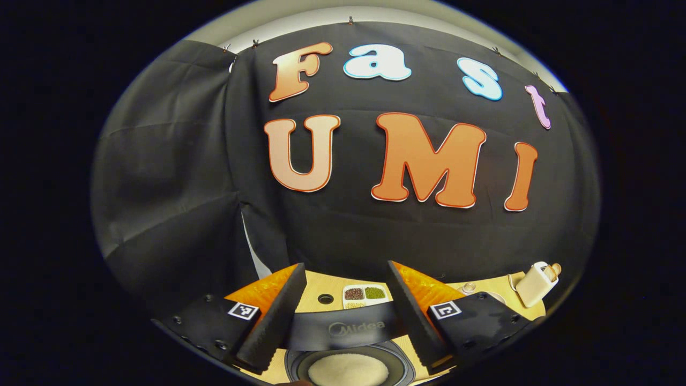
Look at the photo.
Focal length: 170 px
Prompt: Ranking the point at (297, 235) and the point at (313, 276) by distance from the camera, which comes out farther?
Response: the point at (297, 235)

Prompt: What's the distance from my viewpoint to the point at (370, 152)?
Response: approx. 51.1 cm

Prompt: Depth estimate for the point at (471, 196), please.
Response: approx. 46.3 cm

